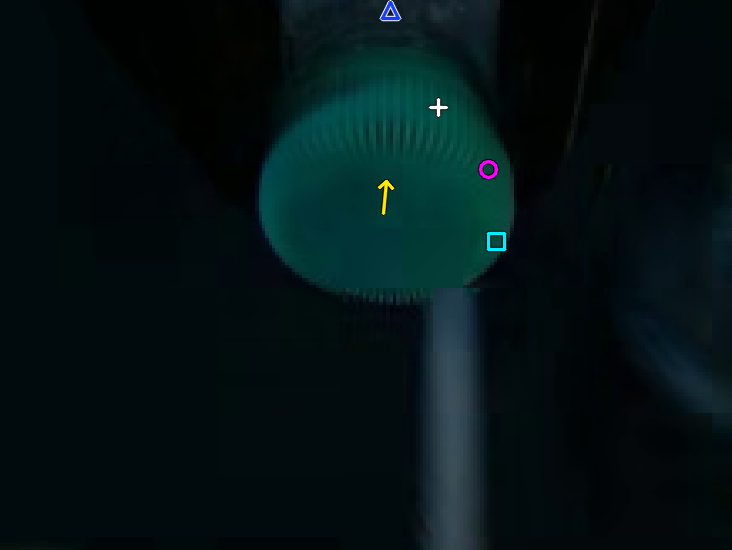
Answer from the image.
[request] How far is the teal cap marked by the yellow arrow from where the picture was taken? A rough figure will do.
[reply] 8 centimetres or so.
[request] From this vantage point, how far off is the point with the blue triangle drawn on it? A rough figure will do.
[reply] 8 centimetres or so.
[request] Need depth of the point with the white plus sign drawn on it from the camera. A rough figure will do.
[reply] The depth is 7 centimetres.
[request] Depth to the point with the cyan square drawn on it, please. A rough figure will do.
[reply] The camera is 9 centimetres from the point with the cyan square drawn on it.
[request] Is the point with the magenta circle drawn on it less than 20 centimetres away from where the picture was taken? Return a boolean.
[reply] true
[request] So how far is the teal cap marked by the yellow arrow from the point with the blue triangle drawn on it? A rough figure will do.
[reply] Close to 2 centimetres.
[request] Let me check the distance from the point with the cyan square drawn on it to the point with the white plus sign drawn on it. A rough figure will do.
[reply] Looks like 2 centimetres.
